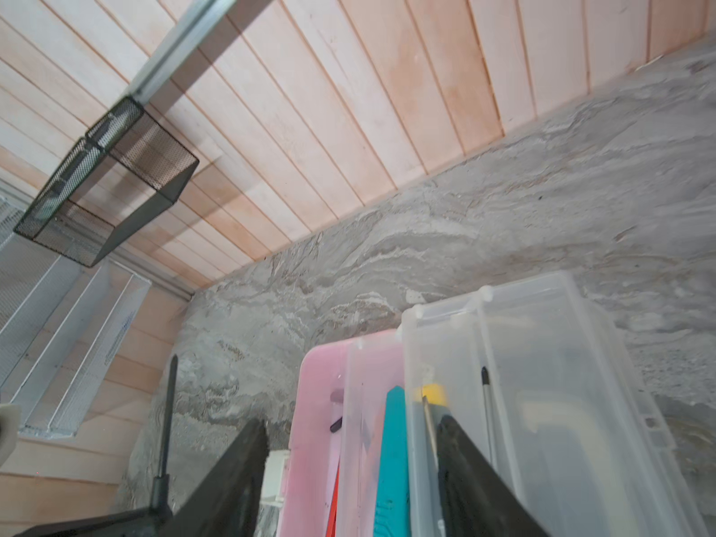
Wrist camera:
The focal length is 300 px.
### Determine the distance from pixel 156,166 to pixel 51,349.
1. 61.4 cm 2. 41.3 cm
2

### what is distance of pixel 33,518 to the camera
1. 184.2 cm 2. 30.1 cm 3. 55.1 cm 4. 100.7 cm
3

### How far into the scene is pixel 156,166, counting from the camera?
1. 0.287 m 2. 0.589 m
2

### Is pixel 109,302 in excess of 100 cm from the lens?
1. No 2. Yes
1

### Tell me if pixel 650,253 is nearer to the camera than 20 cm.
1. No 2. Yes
1

